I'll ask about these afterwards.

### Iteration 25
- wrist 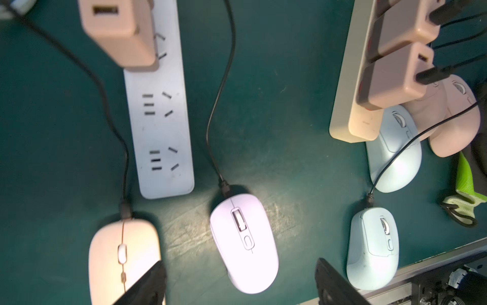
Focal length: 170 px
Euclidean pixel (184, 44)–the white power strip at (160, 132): 8.7 cm
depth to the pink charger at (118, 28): 9.0 cm

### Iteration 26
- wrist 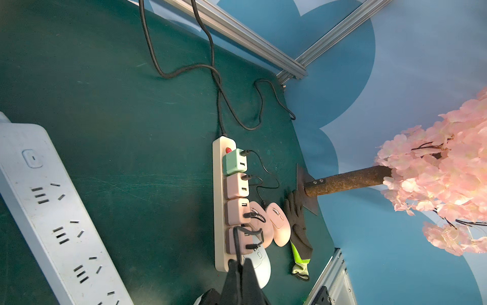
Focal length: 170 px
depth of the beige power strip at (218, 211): 32.1 cm
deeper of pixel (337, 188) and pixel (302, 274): pixel (337, 188)
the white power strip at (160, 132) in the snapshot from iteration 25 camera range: 14.0 cm
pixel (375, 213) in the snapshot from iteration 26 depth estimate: 58.3 cm

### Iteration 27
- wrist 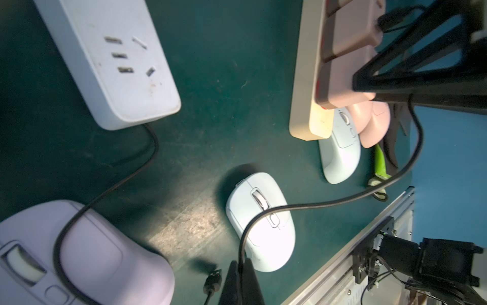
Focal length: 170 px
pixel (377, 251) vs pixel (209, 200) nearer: pixel (209, 200)
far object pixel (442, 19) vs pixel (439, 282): pixel (439, 282)
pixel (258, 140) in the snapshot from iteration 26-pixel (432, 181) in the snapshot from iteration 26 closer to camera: pixel (432, 181) in the snapshot from iteration 26
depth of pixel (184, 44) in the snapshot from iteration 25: 16.3 cm
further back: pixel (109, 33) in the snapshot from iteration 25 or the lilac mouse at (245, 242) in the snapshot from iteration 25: the lilac mouse at (245, 242) in the snapshot from iteration 25
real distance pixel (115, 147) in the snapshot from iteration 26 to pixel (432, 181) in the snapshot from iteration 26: 50.3 cm
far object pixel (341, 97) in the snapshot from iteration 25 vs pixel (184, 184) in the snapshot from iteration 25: pixel (341, 97) in the snapshot from iteration 25
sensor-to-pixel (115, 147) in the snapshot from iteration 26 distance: 24.8 cm
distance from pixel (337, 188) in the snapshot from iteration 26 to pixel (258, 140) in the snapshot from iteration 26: 28.5 cm
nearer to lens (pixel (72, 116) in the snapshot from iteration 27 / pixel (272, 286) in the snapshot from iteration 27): pixel (72, 116) in the snapshot from iteration 27
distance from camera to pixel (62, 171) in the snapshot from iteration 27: 10.0 cm
